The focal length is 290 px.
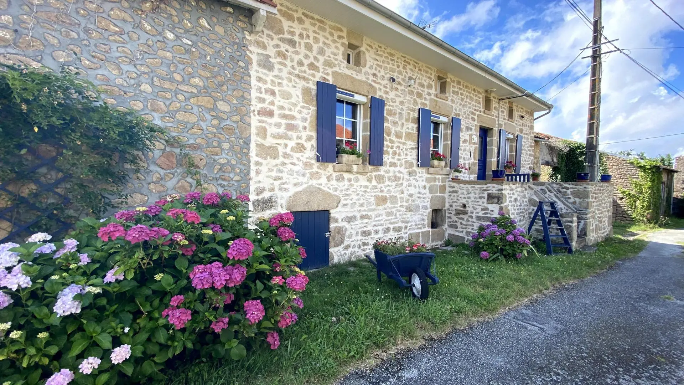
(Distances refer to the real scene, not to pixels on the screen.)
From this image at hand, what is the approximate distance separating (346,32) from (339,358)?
5.31 meters

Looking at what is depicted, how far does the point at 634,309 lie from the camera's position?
3.84 metres

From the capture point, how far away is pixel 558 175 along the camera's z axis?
41.5ft

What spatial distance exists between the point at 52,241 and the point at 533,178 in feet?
37.9

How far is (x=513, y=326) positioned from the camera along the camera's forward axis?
10.8ft

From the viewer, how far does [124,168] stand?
3295mm

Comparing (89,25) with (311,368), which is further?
(89,25)

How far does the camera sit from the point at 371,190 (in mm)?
5945

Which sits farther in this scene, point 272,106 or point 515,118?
point 515,118

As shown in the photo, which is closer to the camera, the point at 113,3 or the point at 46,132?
the point at 46,132

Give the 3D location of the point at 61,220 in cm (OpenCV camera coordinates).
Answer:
(-274, 28, 280)

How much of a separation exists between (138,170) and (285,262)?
2313 millimetres

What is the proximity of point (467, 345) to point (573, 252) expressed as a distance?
18.1ft

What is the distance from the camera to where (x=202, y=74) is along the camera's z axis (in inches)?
152

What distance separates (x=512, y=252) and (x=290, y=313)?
192 inches

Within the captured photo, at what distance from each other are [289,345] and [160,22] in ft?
13.0

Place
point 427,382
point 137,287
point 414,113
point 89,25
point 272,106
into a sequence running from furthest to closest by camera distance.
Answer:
1. point 414,113
2. point 272,106
3. point 89,25
4. point 427,382
5. point 137,287

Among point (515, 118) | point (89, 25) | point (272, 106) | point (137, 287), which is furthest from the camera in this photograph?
point (515, 118)

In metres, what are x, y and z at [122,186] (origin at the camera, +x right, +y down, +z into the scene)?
(-2.50, -0.06, 3.26)

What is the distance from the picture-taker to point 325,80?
5184 mm

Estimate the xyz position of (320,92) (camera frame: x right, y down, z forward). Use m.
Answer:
(-0.38, -1.76, 5.04)

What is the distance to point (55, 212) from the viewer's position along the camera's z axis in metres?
2.76

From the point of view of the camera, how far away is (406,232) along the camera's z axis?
6.71 meters
